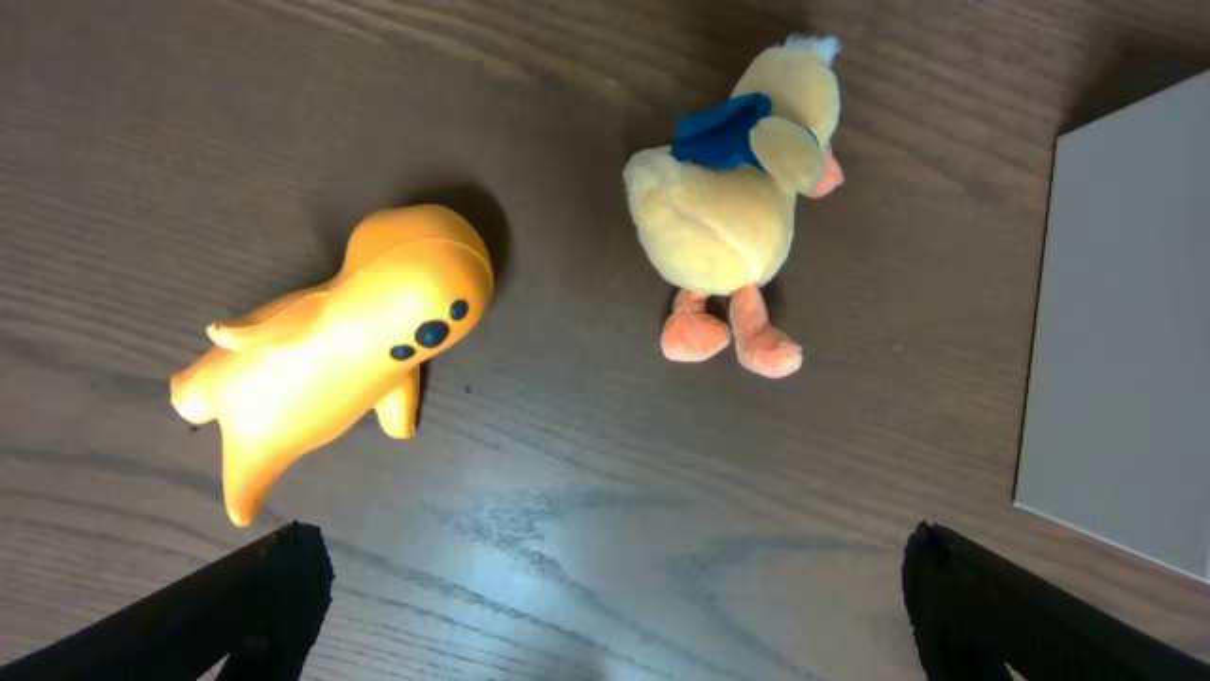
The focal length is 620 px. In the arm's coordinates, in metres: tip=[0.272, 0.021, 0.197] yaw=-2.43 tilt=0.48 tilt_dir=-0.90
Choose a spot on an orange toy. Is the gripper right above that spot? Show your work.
Orange toy: at (312, 362)
Where the gripper would land: (596, 419)
Gap right in the image ≈ -0.111 m
Gap up in the image ≈ 0.027 m
Image right, in the arm's axes = (cos(yaw), sin(yaw)) = (cos(-2.43), sin(-2.43)) = (-0.757, -0.653)
Image up, in the arm's axes = (-sin(yaw), cos(yaw)) = (0.653, -0.757)
Move = gap right × image right + gap up × image up = -0.111 × (-0.757, -0.653) + 0.027 × (0.653, -0.757) = (0.102, 0.052) m
New position = tip + move = (0.272, 0.021) + (0.102, 0.052) = (0.374, 0.073) m
Length of the move = √(0.102² + 0.052²) = 0.114 m
Lined up (within 0.02 m)? 0.114 ≥ 0.02, so no
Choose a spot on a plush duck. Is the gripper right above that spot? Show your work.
Plush duck: at (715, 186)
Where the gripper would land: (596, 419)
Gap right in the image ≈ 0.045 m
Gap up in the image ≈ 0.098 m
Image right, in the arm's axes = (cos(yaw), sin(yaw)) = (cos(-2.43), sin(-2.43)) = (-0.757, -0.653)
Image up, in the arm's axes = (-sin(yaw), cos(yaw)) = (0.653, -0.757)
Move = gap right × image right + gap up × image up = 0.045 × (-0.757, -0.653) + 0.098 × (0.653, -0.757) = (0.030, -0.104) m
New position = tip + move = (0.272, 0.021) + (0.030, -0.104) = (0.302, -0.083) m
Length of the move = √(0.030² + (-0.104)²) = 0.108 m
Lined up (within 0.02 m)? 0.108 ≥ 0.02, so no
